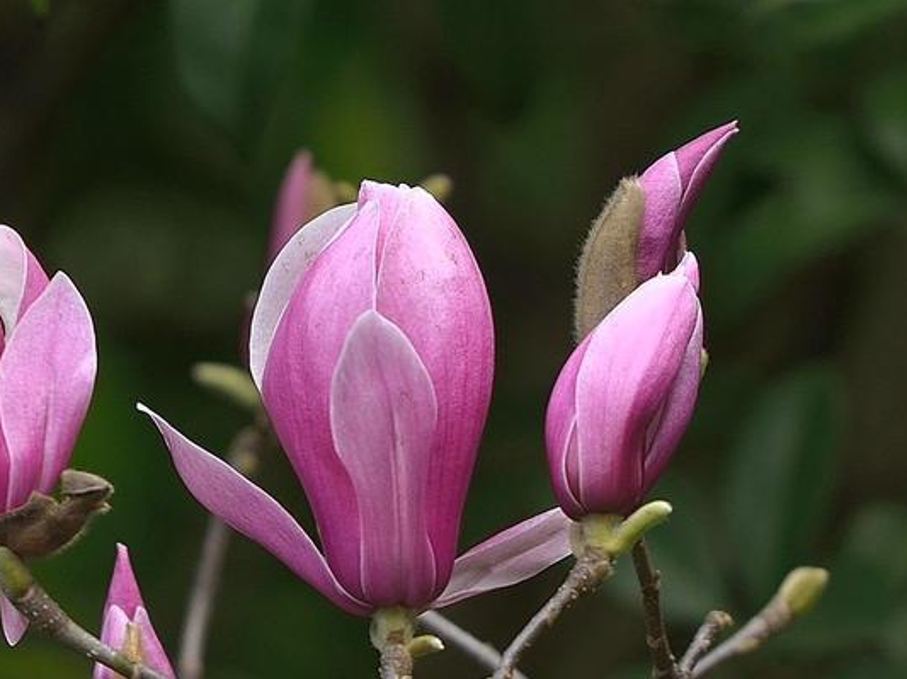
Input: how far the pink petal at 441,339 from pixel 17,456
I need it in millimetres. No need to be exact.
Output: 82
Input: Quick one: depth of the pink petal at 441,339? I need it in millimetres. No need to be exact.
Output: 537
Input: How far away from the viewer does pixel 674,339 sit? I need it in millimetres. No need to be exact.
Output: 541
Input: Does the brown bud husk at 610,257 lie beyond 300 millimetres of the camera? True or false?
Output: true
